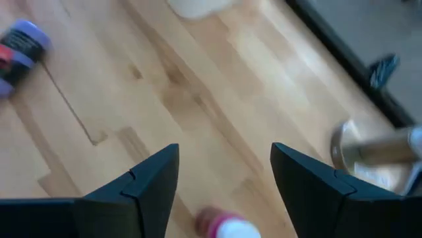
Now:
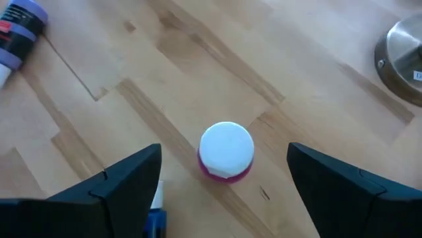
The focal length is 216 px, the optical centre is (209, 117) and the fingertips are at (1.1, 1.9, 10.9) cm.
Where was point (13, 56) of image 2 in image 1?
[7, 84]
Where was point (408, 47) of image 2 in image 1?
[353, 142]
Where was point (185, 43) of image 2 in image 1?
[188, 102]
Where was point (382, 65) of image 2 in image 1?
[335, 153]
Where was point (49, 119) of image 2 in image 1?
[38, 157]
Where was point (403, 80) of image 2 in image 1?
[346, 168]
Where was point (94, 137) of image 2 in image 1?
[88, 184]
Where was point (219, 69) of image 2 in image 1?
[215, 133]
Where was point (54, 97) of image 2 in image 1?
[46, 133]
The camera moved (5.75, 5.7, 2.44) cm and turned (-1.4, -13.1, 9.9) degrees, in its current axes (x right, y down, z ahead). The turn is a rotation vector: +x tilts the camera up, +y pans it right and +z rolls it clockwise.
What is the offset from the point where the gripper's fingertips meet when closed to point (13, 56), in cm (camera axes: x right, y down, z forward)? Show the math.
Match in image 1: (7, 84)
Lens distortion: small
Corrected for the turn = (7, 84) rotated by (1.4, 13.1, -9.9) degrees = (81, 110)
Shift in x = 81 − 13 = 68 px
Pixels from centre = 81 − 209 = -128 px
Depth = (focal length × move right − pixels from centre × move ahead) / shift = (216 × 5.75 − (-128) × 2.44) / 68 = (1242 − (-312.32)) / 68 = 1554.32 / 68 = 22.9 cm
Right of the camera ≈ -21.1 cm
Down from the camera ≈ -6.5 cm
From the fingertips = (right, down, depth) − fingertips = (-21.1, -6.5, 22.9) − (1.1, 1.9, 10.9) = (-22.2, -8.4, 12.0) cm
Between the fingers? no
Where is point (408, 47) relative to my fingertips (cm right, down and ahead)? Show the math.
Match in image 1: (353, 142)
Lens distortion: small
Corrected for the turn = (353, 142) rotated by (1.4, 13.1, -9.9) degrees = (441, 106)
Shift in y = 106 − 47 = 59 px
Pixels from centre = 106 − 117 = -11 px
Depth = (focal length × move down − pixels from centre × move ahead) / shift = (216 × 5.7 − (-11) × 2.44) / 59 = (1231.2 − (-26.84)) / 59 = 1258.04 / 59 = 21.3 cm
Right of the camera ≈ 19.9 cm
Down from the camera ≈ -7.0 cm
From the fingertips = (right, down, depth) − fingertips = (19.9, -7.0, 21.3) − (1.1, 1.9, 10.9) = (18.8, -8.9, 10.4) cm
Between the fingers? no
